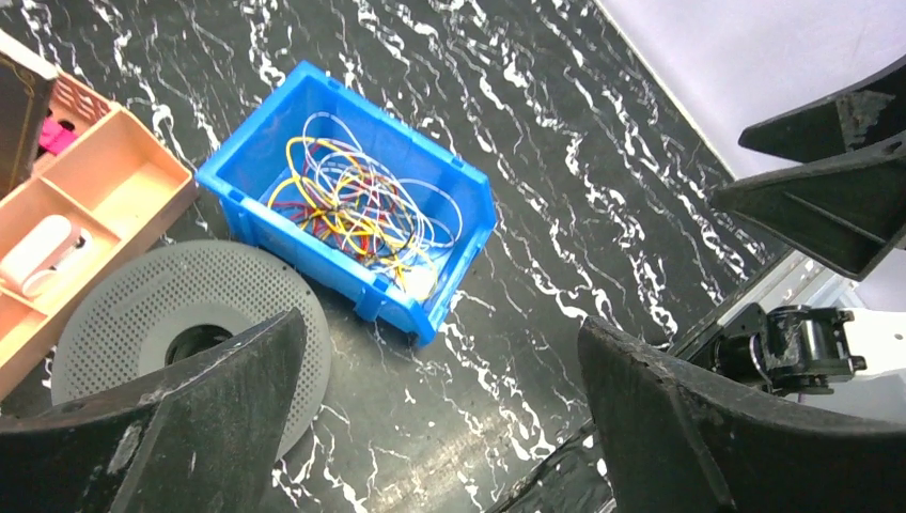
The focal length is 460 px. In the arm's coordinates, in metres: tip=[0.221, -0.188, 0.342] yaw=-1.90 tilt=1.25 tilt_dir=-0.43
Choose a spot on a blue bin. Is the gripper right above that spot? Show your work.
Blue bin: at (244, 171)
Spot straight below the gripper: (341, 394)
Offset right in the picture ≈ -0.105 m
Offset up in the picture ≈ 0.179 m
Picture right, in the arm's axes = (cos(yaw), sin(yaw)) = (cos(-1.90), sin(-1.90)) = (-0.323, -0.946)
Picture up, in the arm's axes = (-sin(yaw), cos(yaw)) = (0.946, -0.323)
Move = offset right × picture right + offset up × picture up = -0.105 × (-0.323, -0.946) + 0.179 × (0.946, -0.323) = (0.203, 0.042) m
Goal = tip + move = (0.221, -0.188) + (0.203, 0.042) = (0.424, -0.146) m
Distance to move = √(0.203² + 0.042²) = 0.207 m
Lined up (within 0.02 m)? 0.207 ≥ 0.02, so no
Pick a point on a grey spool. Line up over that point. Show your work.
Grey spool: at (202, 282)
Spot straight below the gripper: (341, 394)
Offset right in the picture ≈ -0.126 m
Offset up in the picture ≈ 0.081 m
Picture right, in the arm's axes = (cos(yaw), sin(yaw)) = (cos(-1.90), sin(-1.90)) = (-0.323, -0.946)
Picture up, in the arm's axes = (-sin(yaw), cos(yaw)) = (0.946, -0.323)
Move = offset right × picture right + offset up × picture up = -0.126 × (-0.323, -0.946) + 0.081 × (0.946, -0.323) = (0.117, 0.093) m
Goal = tip + move = (0.221, -0.188) + (0.117, 0.093) = (0.338, -0.095) m
Distance to move = √(0.117² + 0.093²) = 0.149 m
Lined up before moving (within 0.02 m)? 0.149 ≥ 0.02, so no
